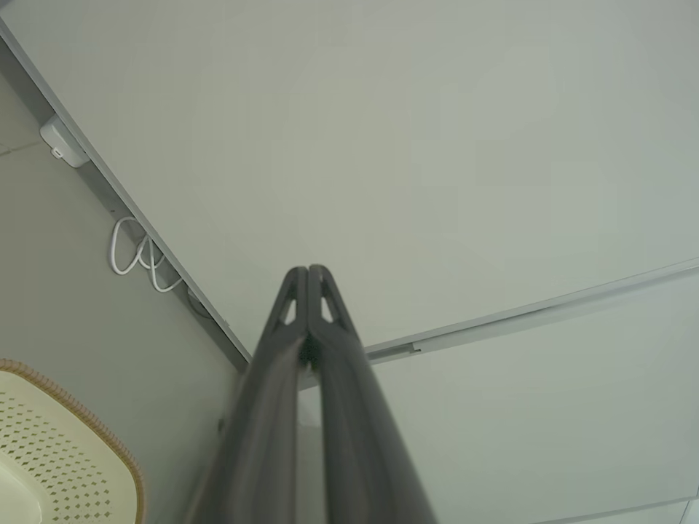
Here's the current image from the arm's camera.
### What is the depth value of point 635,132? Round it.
26 in

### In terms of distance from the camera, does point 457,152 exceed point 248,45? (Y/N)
Y

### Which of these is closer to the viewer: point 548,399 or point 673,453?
Point 548,399

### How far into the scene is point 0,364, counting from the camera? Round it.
12 in

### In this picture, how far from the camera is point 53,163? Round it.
24 in

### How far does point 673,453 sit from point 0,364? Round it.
72 in

